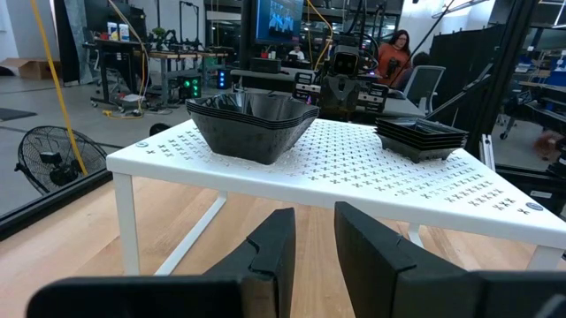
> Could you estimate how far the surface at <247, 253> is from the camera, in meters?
It's 0.068 m away.
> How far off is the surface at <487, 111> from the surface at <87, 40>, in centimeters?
approx 440.2 cm
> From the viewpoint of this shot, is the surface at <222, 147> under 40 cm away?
yes
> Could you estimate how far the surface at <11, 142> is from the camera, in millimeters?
Maybe 2587 mm.
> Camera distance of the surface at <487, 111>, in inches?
Estimated at 27.7 in.
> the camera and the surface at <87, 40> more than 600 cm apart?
no
